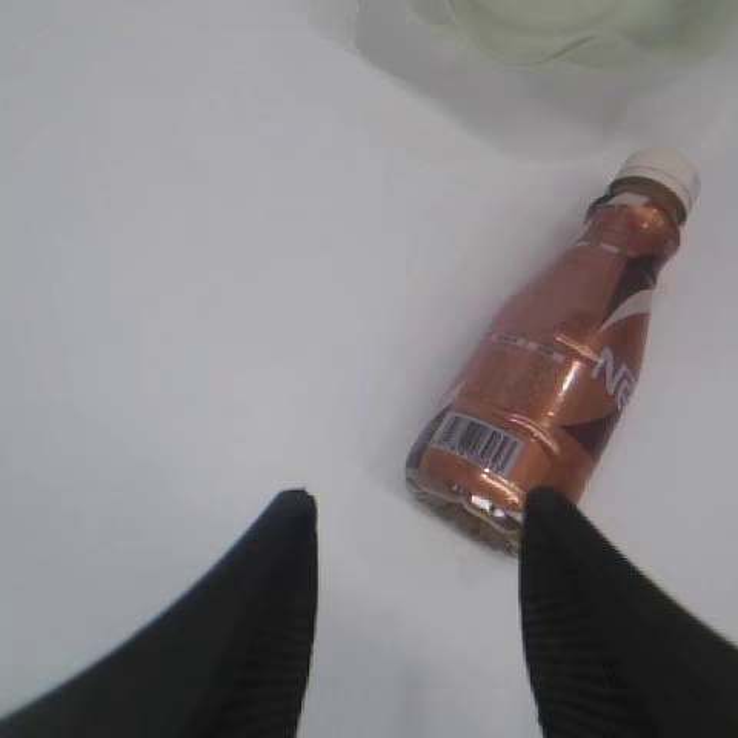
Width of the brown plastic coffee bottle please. 5.1 cm.
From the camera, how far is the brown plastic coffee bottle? 23.9 cm.
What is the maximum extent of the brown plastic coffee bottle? 16.3 cm.
